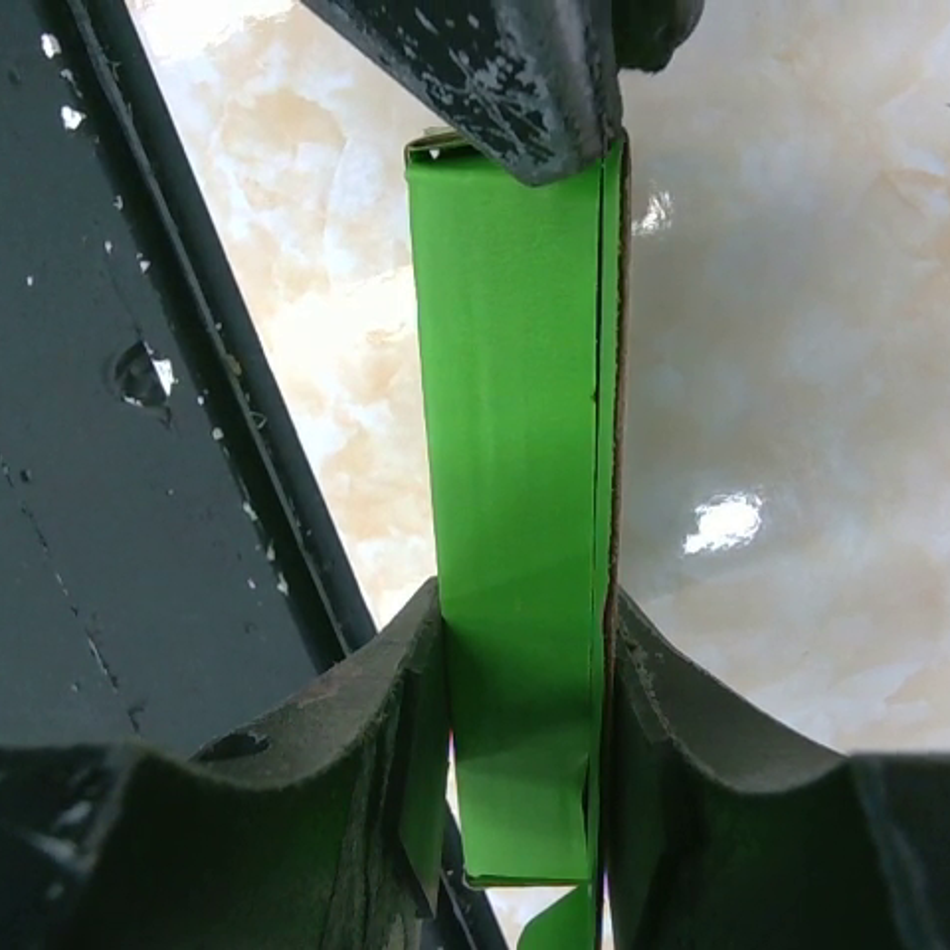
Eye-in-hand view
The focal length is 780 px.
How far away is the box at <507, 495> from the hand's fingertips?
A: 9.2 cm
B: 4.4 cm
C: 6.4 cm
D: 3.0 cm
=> B
